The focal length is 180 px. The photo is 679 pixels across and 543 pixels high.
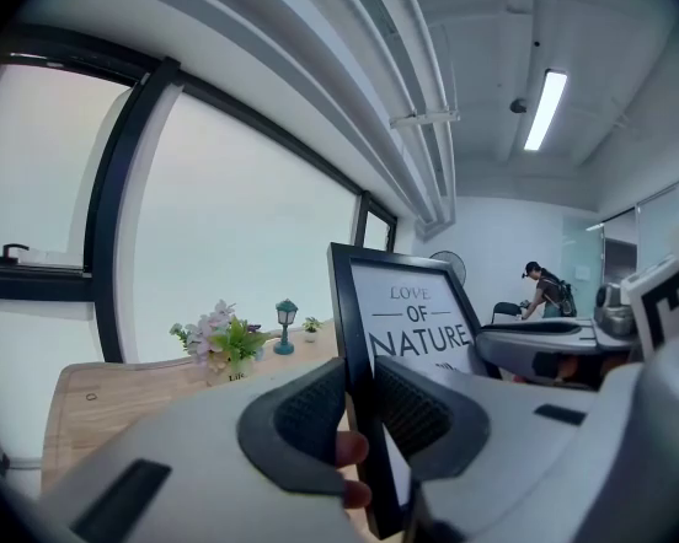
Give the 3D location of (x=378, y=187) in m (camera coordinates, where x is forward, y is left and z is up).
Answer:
(1.535, -0.340, 0.758)

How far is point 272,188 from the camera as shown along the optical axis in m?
1.00

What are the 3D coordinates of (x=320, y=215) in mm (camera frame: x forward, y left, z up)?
(1352, 147, 420)

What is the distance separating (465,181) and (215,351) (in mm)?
3747

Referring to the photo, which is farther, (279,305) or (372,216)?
(372,216)

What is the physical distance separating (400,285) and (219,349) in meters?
0.38

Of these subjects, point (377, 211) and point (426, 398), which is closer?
point (426, 398)

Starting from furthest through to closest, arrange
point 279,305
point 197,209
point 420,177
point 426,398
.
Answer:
point 420,177 > point 197,209 > point 279,305 > point 426,398

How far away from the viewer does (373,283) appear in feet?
0.47

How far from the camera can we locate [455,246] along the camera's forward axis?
8.763 feet

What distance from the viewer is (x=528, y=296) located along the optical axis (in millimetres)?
1985

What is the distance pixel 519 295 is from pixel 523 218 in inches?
48.79

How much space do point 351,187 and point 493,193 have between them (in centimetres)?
262.3

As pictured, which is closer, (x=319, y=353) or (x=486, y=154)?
(x=319, y=353)

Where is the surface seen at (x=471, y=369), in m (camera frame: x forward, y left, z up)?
(0.130, -0.115, -0.089)

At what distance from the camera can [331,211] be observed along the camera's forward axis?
1449 millimetres

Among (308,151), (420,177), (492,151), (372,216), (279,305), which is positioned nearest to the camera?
(279,305)

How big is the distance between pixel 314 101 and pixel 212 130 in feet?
1.65

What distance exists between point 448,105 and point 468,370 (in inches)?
50.61

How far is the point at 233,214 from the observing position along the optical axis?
0.85 m

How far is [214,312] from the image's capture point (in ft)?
1.38

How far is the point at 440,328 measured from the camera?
13.9 cm

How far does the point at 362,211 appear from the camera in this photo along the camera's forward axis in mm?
1679
